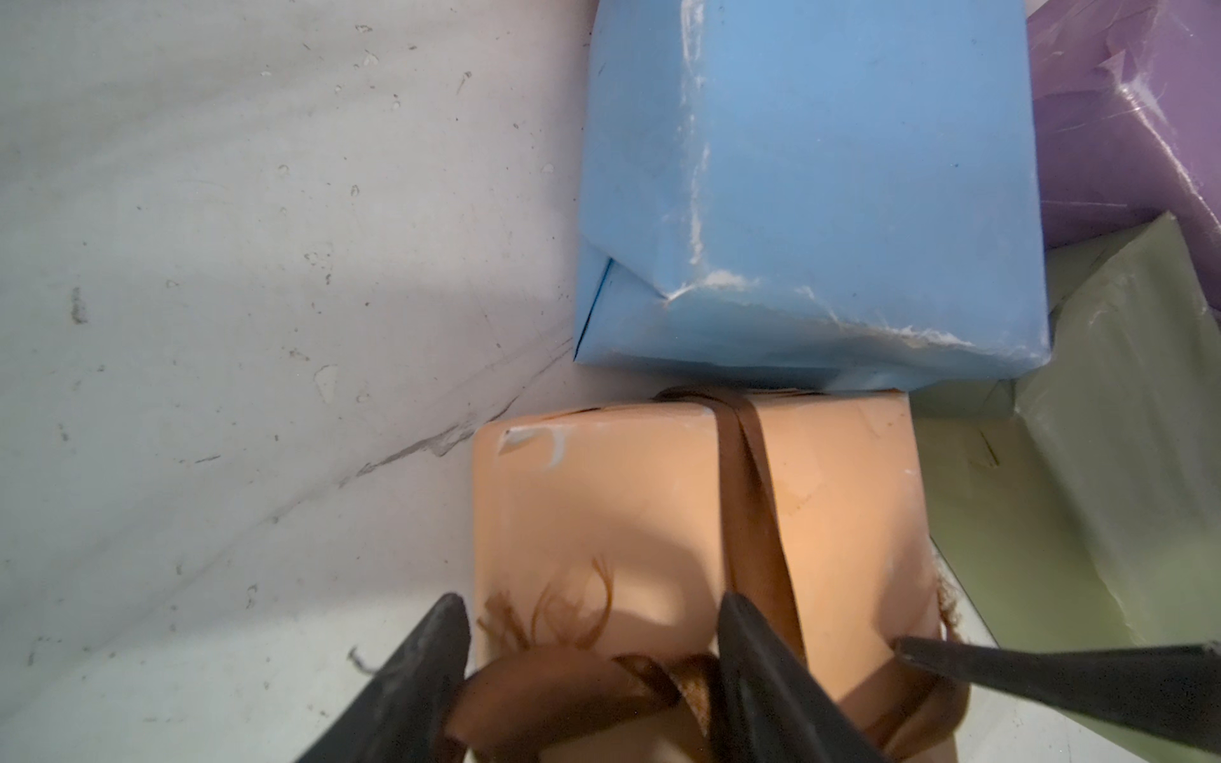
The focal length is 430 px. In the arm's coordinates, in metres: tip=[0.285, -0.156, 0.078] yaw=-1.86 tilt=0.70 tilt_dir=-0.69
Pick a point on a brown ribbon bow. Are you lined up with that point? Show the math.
Brown ribbon bow: at (544, 695)
Spot straight below the gripper: (601, 618)
Offset right in the image: about -0.015 m
Offset up in the image: about -0.006 m
Image right, in the arm's axes = (cos(yaw), sin(yaw)) = (cos(-1.86), sin(-1.86)) = (-0.285, -0.958)
Image up, in the arm's axes = (-sin(yaw), cos(yaw)) = (0.958, -0.285)
Move = offset right * image right + offset up * image up = -0.015 * (-0.285, -0.958) + (-0.006) * (0.958, -0.285) = (-0.001, 0.016) m
New position = tip + move = (0.285, -0.156) + (-0.001, 0.016) = (0.284, -0.140) m
Length of the move = sqrt((-0.001)^2 + 0.016^2) = 0.016 m
Lined up (within 0.02 m)? 0.016 < 0.02, so yes
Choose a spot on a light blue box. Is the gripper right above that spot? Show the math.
Light blue box: at (811, 240)
Spot straight below the gripper: (601, 618)
Offset right in the image: about 0.047 m
Offset up in the image: about 0.081 m
Image right, in the arm's axes = (cos(yaw), sin(yaw)) = (cos(-1.86), sin(-1.86)) = (-0.285, -0.958)
Image up, in the arm's axes = (-sin(yaw), cos(yaw)) = (0.958, -0.285)
Move = offset right * image right + offset up * image up = 0.047 * (-0.285, -0.958) + 0.081 * (0.958, -0.285) = (0.064, -0.068) m
New position = tip + move = (0.285, -0.156) + (0.064, -0.068) = (0.349, -0.224) m
Length of the move = sqrt(0.064^2 + (-0.068)^2) = 0.093 m
Lined up (within 0.02 m)? 0.093 >= 0.02, so no
